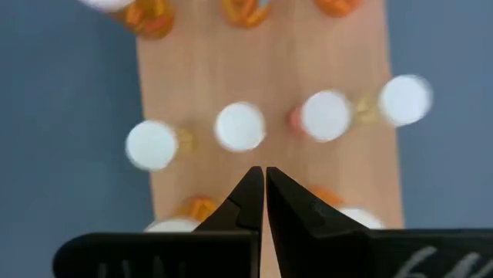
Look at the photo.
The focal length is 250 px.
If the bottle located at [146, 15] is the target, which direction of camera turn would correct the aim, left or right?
left
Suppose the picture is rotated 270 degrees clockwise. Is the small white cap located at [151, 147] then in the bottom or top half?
bottom
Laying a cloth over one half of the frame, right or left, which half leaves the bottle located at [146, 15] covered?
left
